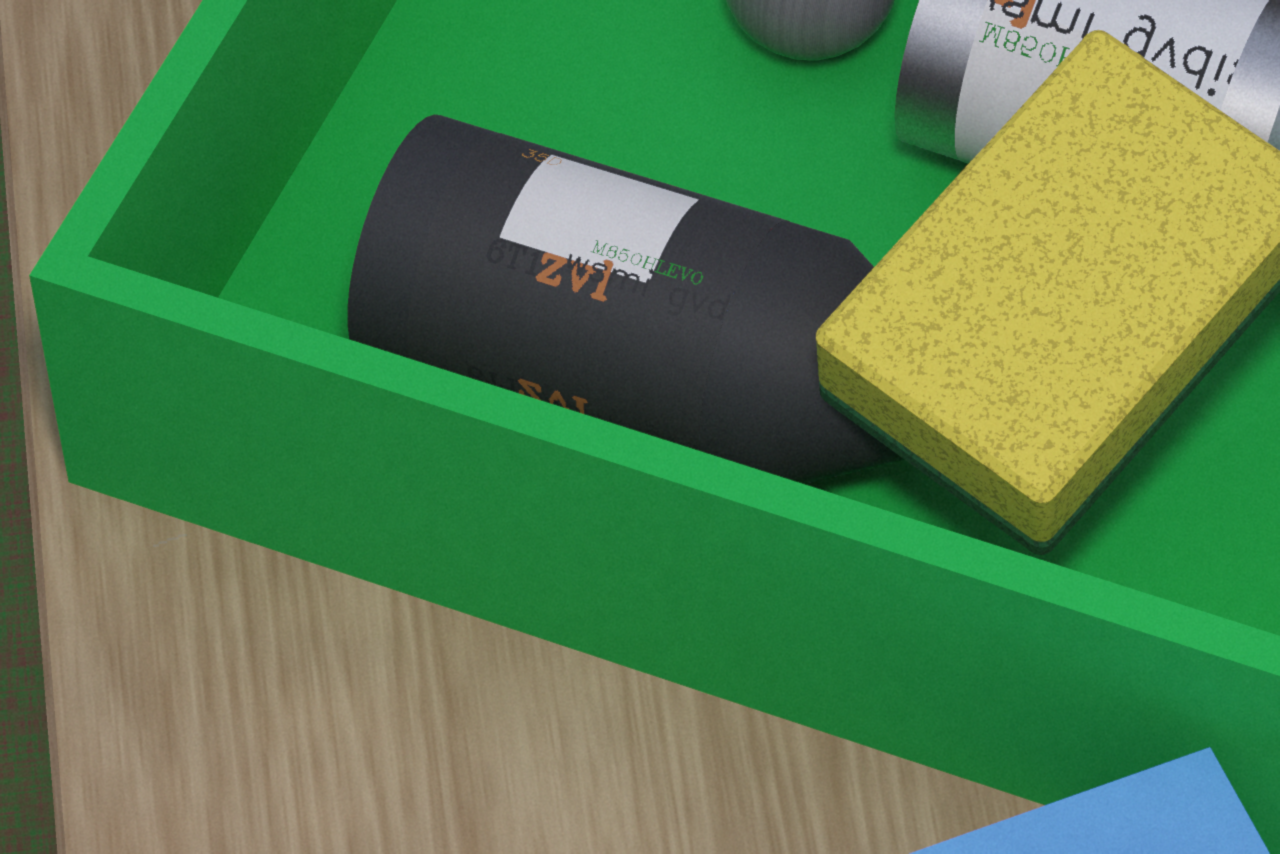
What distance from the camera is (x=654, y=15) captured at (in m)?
1.34

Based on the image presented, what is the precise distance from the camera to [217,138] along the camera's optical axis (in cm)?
125.8

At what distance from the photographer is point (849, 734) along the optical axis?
1208mm

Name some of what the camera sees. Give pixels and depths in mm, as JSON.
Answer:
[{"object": "sponge", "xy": [1062, 292], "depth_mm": 1181}]

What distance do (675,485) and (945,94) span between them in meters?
0.15

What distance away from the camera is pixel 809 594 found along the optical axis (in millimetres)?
1173

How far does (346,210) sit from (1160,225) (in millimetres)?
216

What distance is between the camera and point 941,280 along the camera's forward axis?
1184 mm

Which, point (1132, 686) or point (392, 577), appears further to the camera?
point (392, 577)

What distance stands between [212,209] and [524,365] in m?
0.09

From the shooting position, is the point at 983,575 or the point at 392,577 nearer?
the point at 983,575

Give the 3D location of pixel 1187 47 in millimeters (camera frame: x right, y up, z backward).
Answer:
(124, 86, -1248)

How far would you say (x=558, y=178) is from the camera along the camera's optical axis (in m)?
1.23

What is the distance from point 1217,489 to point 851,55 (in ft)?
0.51

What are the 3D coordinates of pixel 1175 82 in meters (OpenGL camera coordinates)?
(0.117, 0.075, -1.203)

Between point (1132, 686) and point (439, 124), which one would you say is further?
point (439, 124)

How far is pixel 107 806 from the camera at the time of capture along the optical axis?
1.21m

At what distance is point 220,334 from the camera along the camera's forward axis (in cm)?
119.0
